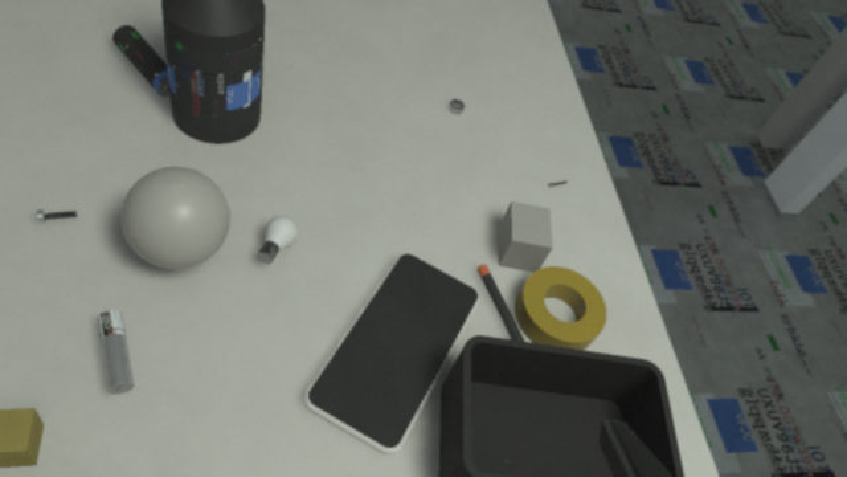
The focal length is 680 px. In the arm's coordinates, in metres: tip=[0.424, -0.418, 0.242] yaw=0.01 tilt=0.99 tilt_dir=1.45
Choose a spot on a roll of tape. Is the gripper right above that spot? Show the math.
Roll of tape: pixel (567, 293)
Where the gripper would land if it went straight down: below the picture
Offset right in the picture ≈ 0.197 m
Offset up in the picture ≈ 0.234 m
Picture right, in the arm's axes = (cos(yaw), sin(yaw)) = (cos(0.01), sin(0.01)) = (1.000, 0.010)
Picture up, in the arm's axes = (-sin(yaw), cos(yaw)) = (-0.010, 1.000)
Move = offset right · picture right + offset up · picture up = 0.197 · (1.000, 0.010) + 0.234 · (-0.010, 1.000) = (0.195, 0.236) m
Target = tip + move = (0.424, -0.418) + (0.195, 0.236) = (0.619, -0.182) m
Length of the move = √(0.195² + 0.236²) = 0.306 m
Lined up (within 0.02 m)? 0.306 ≥ 0.02, so no
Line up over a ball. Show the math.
Ball: pixel (175, 217)
Where the gripper would land if it went straight down: below the picture
Offset right in the picture ≈ -0.077 m
Offset up in the picture ≈ 0.222 m
Picture right, in the arm's axes = (cos(yaw), sin(yaw)) = (cos(0.01), sin(0.01)) = (1.000, 0.010)
Picture up, in the arm's axes = (-sin(yaw), cos(yaw)) = (-0.010, 1.000)
Move = offset right · picture right + offset up · picture up = -0.077 · (1.000, 0.010) + 0.222 · (-0.010, 1.000) = (-0.079, 0.221) m
Target = tip + move = (0.424, -0.418) + (-0.079, 0.221) = (0.345, -0.197) m
Length of the move = √((-0.079)² + 0.221²) = 0.235 m
Lined up to begin with (within 0.02 m)? 0.235 ≥ 0.02, so no
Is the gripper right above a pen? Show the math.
Pen: pixel (499, 304)
Where the gripper would land if it went straight down: below the picture
Offset right in the picture ≈ 0.144 m
Offset up in the picture ≈ 0.221 m
Picture right, in the arm's axes = (cos(yaw), sin(yaw)) = (cos(0.01), sin(0.01)) = (1.000, 0.010)
Picture up, in the arm's axes = (-sin(yaw), cos(yaw)) = (-0.010, 1.000)
Move = offset right · picture right + offset up · picture up = 0.144 · (1.000, 0.010) + 0.221 · (-0.010, 1.000) = (0.142, 0.222) m
Target = tip + move = (0.424, -0.418) + (0.142, 0.222) = (0.566, -0.196) m
Length of the move = √(0.142² + 0.222²) = 0.264 m
Lined up (within 0.02 m)? 0.264 ≥ 0.02, so no
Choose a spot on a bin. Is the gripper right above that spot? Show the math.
Bin: pixel (547, 410)
Where the gripper would land if it went straight down: below the picture
Offset right in the picture ≈ 0.172 m
Offset up in the picture ≈ 0.144 m
Picture right, in the arm's axes = (cos(yaw), sin(yaw)) = (cos(0.01), sin(0.01)) = (1.000, 0.010)
Picture up, in the arm's axes = (-sin(yaw), cos(yaw)) = (-0.010, 1.000)
Move = offset right · picture right + offset up · picture up = 0.172 · (1.000, 0.010) + 0.144 · (-0.010, 1.000) = (0.171, 0.146) m
Target = tip + move = (0.424, -0.418) + (0.171, 0.146) = (0.595, -0.272) m
Length of the move = √(0.171² + 0.146²) = 0.225 m
Lined up (within 0.02 m)? 0.225 ≥ 0.02, so no
